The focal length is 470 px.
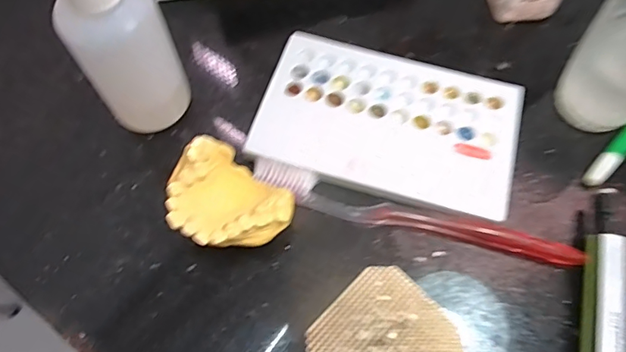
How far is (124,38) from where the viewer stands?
0.737ft

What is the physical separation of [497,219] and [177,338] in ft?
0.61

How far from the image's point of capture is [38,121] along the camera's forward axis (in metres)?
0.29

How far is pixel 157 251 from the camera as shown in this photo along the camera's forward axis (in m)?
0.26

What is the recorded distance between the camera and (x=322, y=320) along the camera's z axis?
9.42 inches

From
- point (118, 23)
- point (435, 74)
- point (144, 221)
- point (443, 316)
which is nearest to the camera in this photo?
point (118, 23)

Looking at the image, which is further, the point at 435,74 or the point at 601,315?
the point at 435,74

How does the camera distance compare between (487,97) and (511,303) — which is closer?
(511,303)

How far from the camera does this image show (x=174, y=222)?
236 millimetres

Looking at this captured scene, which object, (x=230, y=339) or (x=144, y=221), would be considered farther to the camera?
(x=144, y=221)

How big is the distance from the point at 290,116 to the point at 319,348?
0.13 m

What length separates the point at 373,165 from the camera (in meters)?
0.27

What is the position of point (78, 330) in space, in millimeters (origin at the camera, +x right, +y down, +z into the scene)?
(-122, 80, 243)

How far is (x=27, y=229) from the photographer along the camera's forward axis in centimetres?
26.7

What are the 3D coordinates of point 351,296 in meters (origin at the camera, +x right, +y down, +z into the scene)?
(0.020, 0.063, 0.244)

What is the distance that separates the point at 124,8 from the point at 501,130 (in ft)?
0.72

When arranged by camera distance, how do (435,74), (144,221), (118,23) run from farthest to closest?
(435,74) → (144,221) → (118,23)

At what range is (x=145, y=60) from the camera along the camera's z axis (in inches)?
9.46

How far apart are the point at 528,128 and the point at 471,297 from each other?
0.389 ft

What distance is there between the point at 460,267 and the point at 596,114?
0.13 meters

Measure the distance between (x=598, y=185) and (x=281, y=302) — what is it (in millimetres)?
199

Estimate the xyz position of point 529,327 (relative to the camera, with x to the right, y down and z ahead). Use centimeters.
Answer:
(11.5, 8.1, 24.9)

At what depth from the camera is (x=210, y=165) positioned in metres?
0.25
